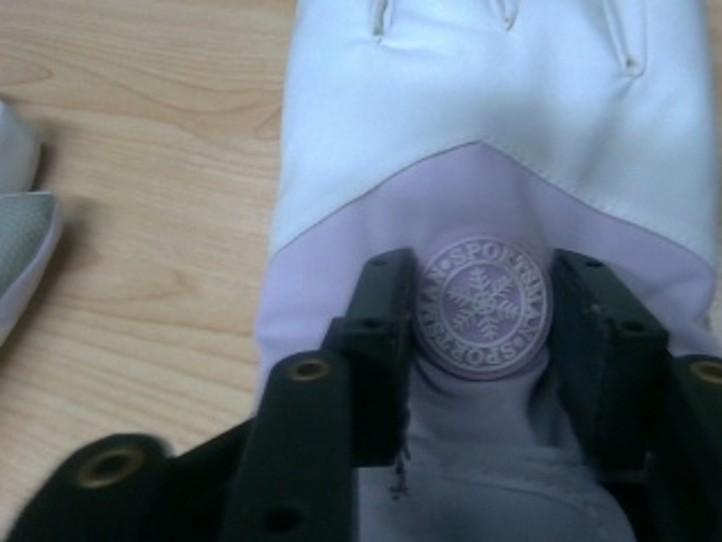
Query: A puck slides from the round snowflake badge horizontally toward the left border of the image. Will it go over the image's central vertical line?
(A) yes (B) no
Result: (A)
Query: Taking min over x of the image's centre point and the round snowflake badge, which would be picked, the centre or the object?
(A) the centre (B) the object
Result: (A)
